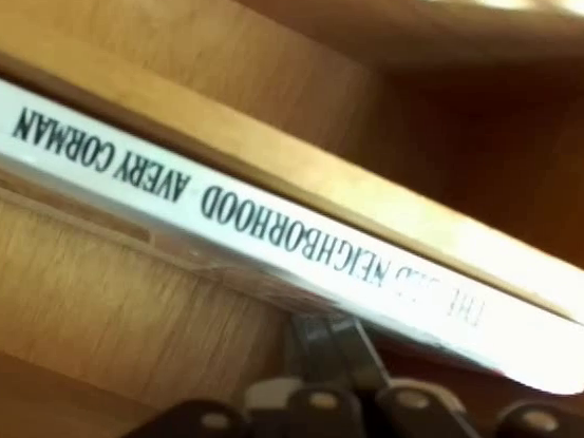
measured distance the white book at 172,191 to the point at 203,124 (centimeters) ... 2
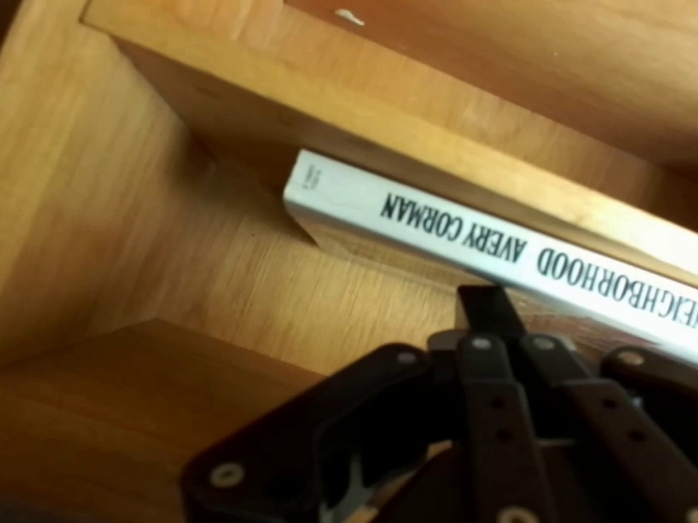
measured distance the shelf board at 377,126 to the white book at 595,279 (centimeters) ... 7
